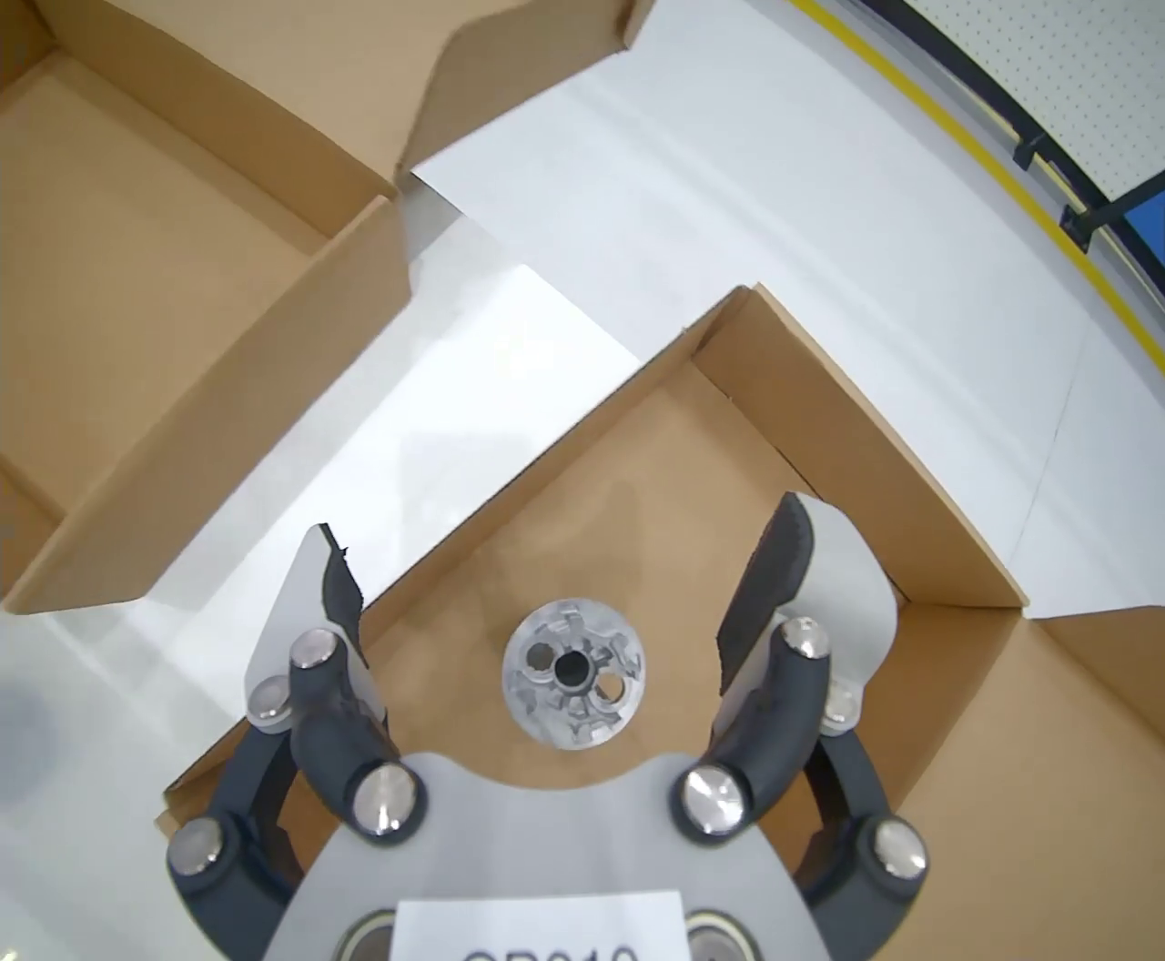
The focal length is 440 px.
the round grey metal disc at pixel (572, 665) est. width ... 56 mm
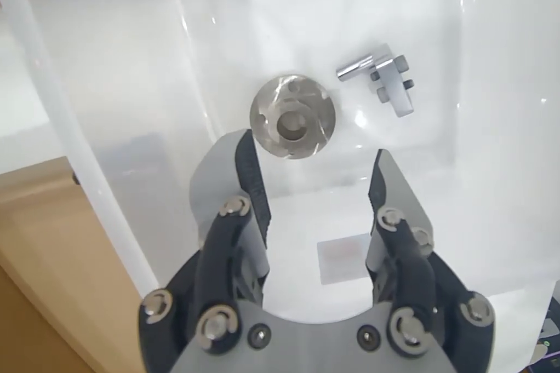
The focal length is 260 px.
the round metal flange at pixel (292, 112) est. width ... 57 mm
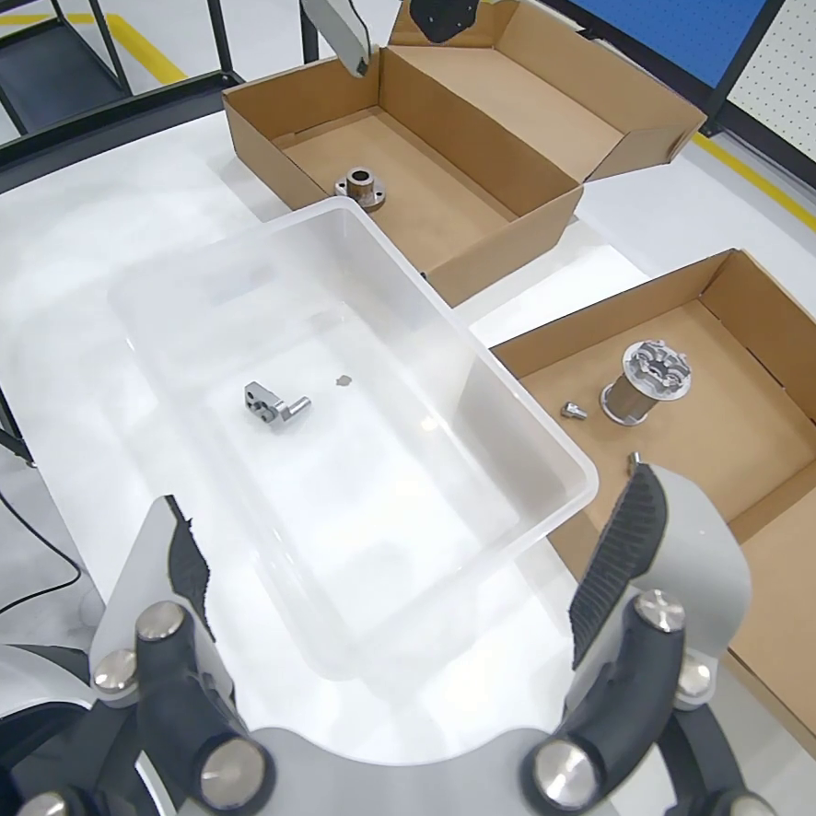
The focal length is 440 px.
the metal cylinder at pixel (656, 371) est. width ... 47 mm
